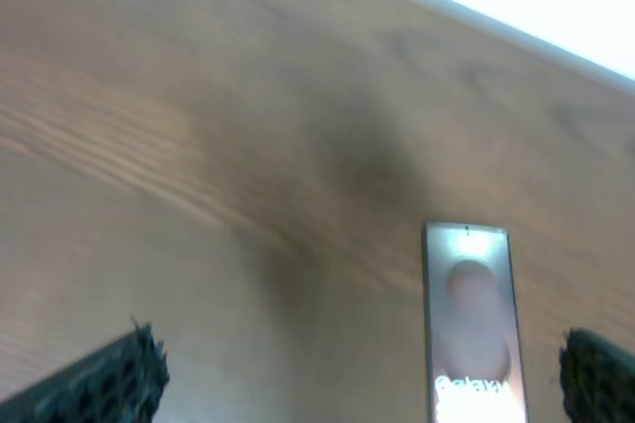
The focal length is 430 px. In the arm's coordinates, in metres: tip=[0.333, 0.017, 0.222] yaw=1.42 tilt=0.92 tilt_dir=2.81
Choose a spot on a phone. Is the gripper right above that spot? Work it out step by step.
Phone: at (473, 349)
Where the gripper would land: (274, 391)
Error right in the image ≈ 0.151 m
Error up in the image ≈ 0.032 m
Image right, in the arm's axes = (cos(yaw), sin(yaw)) = (cos(1.42), sin(1.42)) = (0.150, 0.989)
Image up, in the arm's axes = (-sin(yaw), cos(yaw)) = (-0.989, 0.150)
Move = error right · image right + error up · image up = 0.151 · (0.150, 0.989) + 0.032 · (-0.989, 0.150) = (-0.009, 0.154) m
Target = tip + move = (0.333, 0.017) + (-0.009, 0.154) = (0.324, 0.171) m
Distance to move = √((-0.009)² + 0.154²) = 0.154 m
Lined up (within 0.02 m)? 0.154 ≥ 0.02, so no
